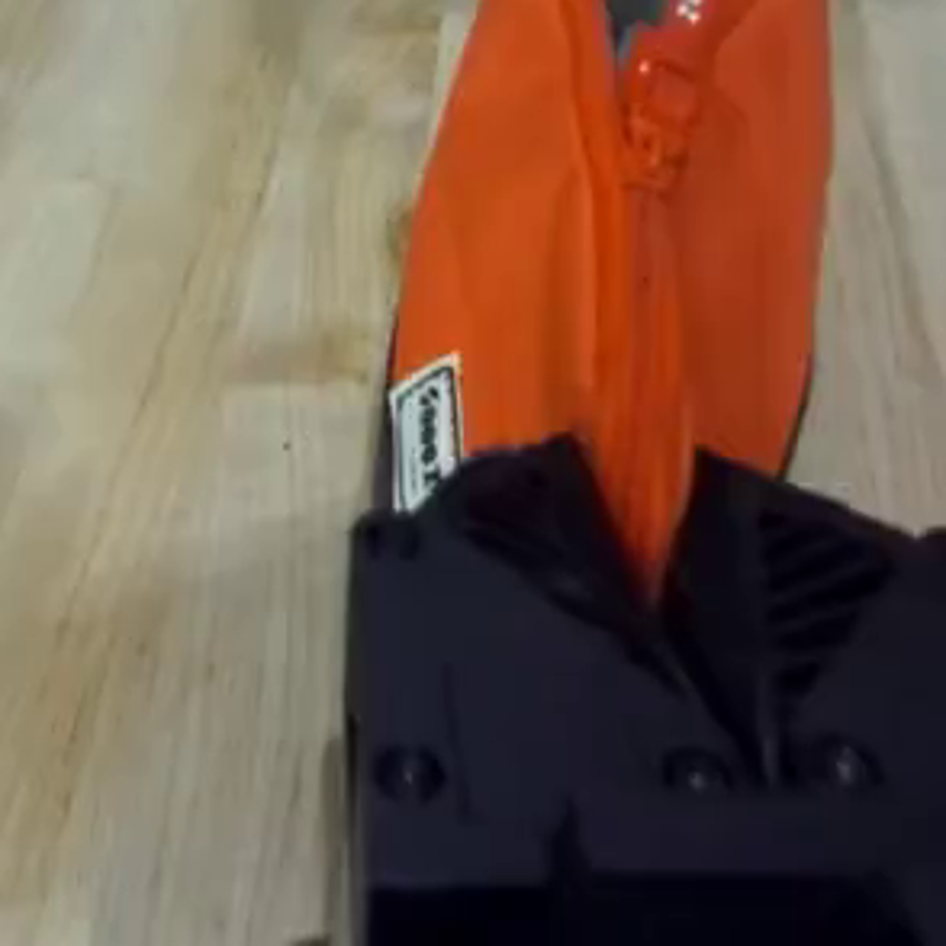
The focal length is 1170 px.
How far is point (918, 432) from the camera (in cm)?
28.7
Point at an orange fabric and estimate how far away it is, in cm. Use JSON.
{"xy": [616, 210], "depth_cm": 19.8}
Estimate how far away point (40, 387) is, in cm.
30.7
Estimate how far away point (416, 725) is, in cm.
12.4
